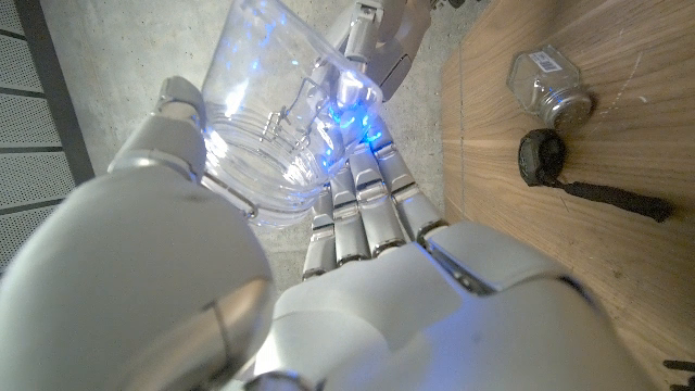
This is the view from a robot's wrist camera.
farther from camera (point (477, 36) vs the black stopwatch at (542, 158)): Point (477, 36).
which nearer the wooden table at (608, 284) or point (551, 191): The wooden table at (608, 284).
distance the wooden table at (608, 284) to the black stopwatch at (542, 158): 0.125 m.
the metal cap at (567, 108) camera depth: 0.225 m.
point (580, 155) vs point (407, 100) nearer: Point (580, 155).
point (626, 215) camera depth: 0.201 m.
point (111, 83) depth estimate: 0.970 m.
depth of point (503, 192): 0.419 m.
